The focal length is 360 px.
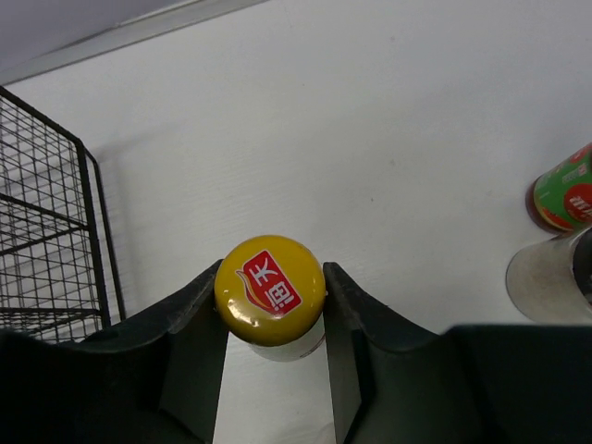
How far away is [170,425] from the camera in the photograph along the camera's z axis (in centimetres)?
7.4

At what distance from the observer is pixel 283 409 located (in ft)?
0.930

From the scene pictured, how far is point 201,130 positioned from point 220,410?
25.1 cm

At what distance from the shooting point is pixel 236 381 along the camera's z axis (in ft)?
0.961

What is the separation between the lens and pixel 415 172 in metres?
0.314

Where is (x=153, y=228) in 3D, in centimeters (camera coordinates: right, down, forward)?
(-12.9, 0.0, 33.4)

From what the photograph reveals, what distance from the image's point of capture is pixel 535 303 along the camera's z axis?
249 millimetres

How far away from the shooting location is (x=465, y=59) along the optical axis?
1.094 feet

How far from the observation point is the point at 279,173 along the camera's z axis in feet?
1.084

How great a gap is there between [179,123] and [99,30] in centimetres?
17.5

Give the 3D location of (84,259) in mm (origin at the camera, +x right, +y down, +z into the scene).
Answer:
(-192, 29, 331)

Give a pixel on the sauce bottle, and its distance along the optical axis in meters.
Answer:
(270,291), 0.104 meters

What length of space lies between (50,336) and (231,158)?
0.227m

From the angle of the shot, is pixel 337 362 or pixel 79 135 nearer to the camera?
pixel 337 362

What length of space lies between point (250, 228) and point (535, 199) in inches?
9.22

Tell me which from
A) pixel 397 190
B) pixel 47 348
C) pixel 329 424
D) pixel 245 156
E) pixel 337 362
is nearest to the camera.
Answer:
pixel 47 348

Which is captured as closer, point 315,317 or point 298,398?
point 315,317

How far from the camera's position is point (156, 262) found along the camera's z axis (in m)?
0.326
